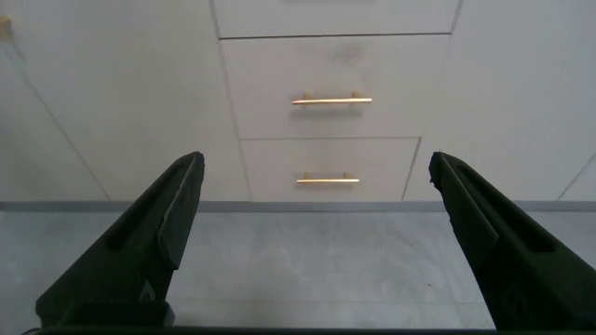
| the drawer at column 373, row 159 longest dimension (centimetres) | 40.2 |
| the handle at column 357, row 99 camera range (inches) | 23.9 |
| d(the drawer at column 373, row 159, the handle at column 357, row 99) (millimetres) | 184 |
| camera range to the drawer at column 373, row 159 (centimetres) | 73.5 |
